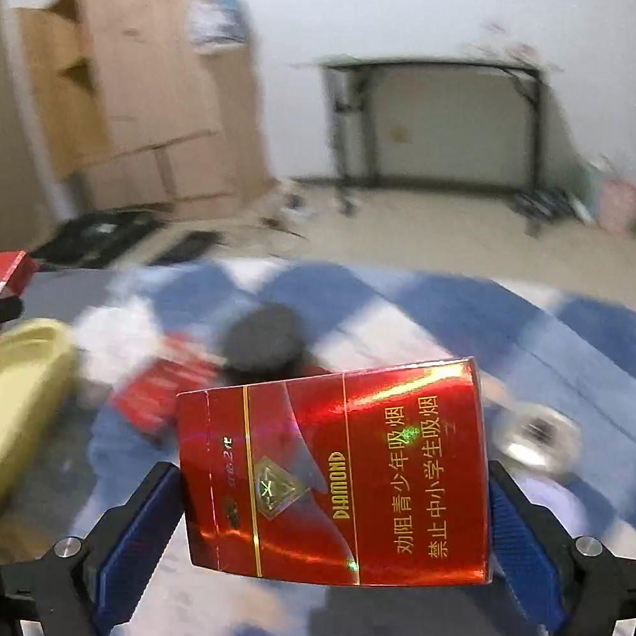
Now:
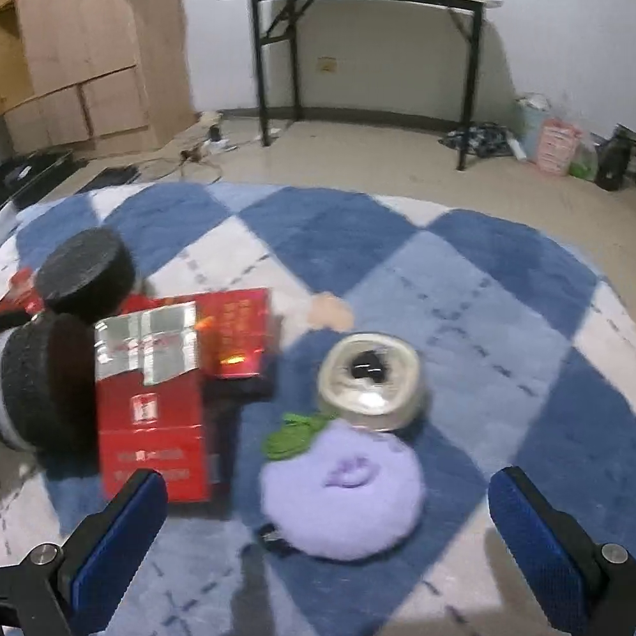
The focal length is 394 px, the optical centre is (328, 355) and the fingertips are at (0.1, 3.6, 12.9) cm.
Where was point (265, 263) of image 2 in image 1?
[421, 341]
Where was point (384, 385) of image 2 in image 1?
[553, 447]
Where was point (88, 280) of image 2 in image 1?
[273, 347]
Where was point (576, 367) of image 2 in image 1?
out of view
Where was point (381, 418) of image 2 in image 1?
[551, 470]
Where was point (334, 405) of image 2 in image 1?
[518, 460]
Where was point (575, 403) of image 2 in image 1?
out of view
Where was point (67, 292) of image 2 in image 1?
[252, 362]
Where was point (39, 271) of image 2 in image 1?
[219, 340]
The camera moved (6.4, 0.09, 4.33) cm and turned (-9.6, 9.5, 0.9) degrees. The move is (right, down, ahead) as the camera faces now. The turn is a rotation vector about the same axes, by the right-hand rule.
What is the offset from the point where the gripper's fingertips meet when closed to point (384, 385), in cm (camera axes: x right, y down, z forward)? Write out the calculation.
Same point in image 1: (553, 447)
Lens distortion: too large to triangulate
Estimated depth: about 16.4 cm
Right of the camera = (x - centre x) * depth / focal length = (384 - 328) * 16.4 / 394 = 2.3 cm
Down from the camera = (y - centre y) * depth / focal length = (385 - 355) * 16.4 / 394 = 1.2 cm
From the fingertips = (right, down, depth) - fingertips = (2.3, 1.2, 16.4) - (0.1, 3.6, 12.9) = (2.2, -2.4, 3.5) cm
Would closing now pinch that exact spot? no
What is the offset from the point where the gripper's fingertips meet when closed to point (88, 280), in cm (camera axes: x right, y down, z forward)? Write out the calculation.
Same point in image 1: (273, 347)
Lens distortion: too large to triangulate
Estimated depth: about 19.8 cm
Right of the camera: about -14.2 cm
Down from the camera: about -4.5 cm
From the fingertips = (right, down, depth) - fingertips = (-14.2, -4.5, 19.8) - (0.1, 3.6, 12.9) = (-14.3, -8.1, 6.9) cm
Would closing now pinch that exact spot? no
